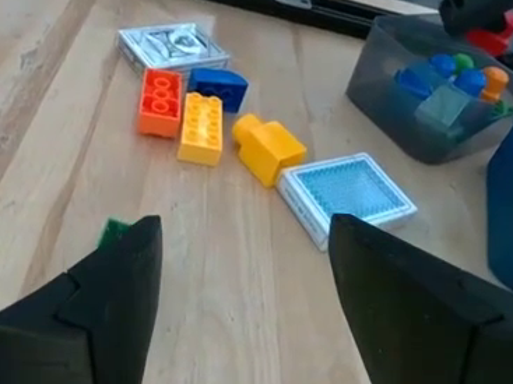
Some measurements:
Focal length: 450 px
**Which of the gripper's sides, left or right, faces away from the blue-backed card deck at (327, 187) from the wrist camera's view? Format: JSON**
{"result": "left"}

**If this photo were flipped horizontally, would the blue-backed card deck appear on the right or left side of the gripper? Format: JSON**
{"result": "left"}

